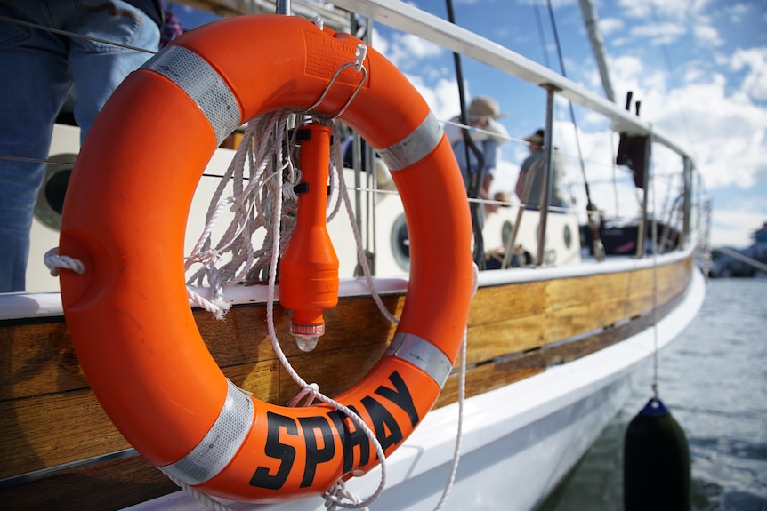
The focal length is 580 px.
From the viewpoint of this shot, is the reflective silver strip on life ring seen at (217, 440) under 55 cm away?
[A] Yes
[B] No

B

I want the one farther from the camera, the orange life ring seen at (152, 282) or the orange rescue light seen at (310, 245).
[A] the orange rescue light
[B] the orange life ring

A

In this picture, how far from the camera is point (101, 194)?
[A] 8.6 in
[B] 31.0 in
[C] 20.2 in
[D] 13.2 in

B

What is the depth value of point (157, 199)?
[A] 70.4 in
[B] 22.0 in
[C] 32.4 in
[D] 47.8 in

C

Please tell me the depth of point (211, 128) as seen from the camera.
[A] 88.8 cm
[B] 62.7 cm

A

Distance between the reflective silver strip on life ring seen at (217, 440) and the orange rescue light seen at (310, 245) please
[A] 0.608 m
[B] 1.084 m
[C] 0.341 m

C

